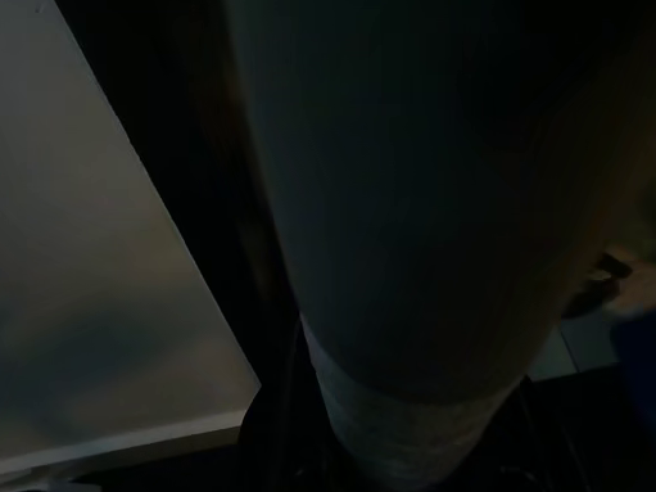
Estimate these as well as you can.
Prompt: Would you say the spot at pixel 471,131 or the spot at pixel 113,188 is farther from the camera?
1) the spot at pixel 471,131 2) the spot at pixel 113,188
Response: 2

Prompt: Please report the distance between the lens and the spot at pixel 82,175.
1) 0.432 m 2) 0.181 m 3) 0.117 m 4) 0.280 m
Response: 4

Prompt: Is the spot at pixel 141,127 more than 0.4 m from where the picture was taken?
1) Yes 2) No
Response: 2

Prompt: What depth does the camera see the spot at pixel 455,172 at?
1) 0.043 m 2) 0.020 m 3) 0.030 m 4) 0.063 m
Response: 1

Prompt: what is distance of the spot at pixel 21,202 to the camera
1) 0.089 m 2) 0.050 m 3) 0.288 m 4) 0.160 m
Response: 3

